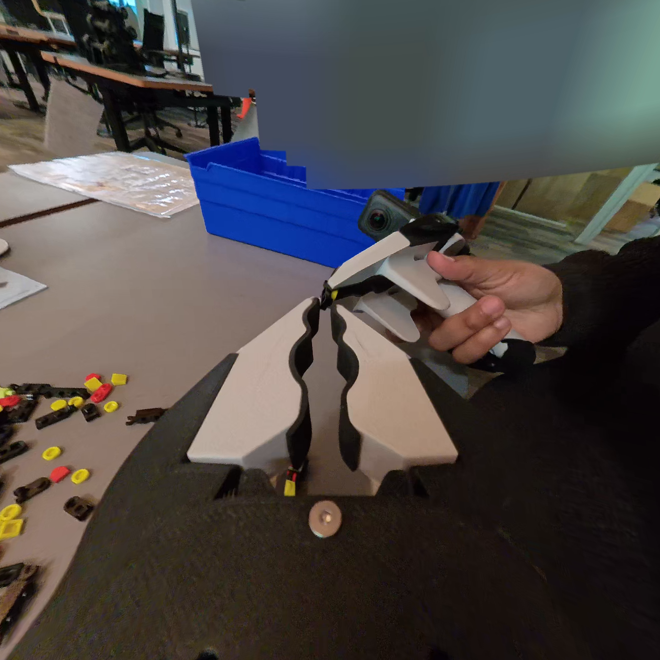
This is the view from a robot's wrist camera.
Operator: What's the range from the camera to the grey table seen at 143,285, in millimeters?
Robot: Approximately 310 millimeters.
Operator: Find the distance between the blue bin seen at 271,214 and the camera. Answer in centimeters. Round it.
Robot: Depth: 37 centimeters.
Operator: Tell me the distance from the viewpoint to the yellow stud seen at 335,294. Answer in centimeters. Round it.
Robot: 16 centimeters, roughly.
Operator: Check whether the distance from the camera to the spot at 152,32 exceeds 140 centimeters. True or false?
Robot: True.
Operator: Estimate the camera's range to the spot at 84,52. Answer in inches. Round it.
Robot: Looks like 65 inches.
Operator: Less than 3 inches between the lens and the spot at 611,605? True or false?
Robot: False.
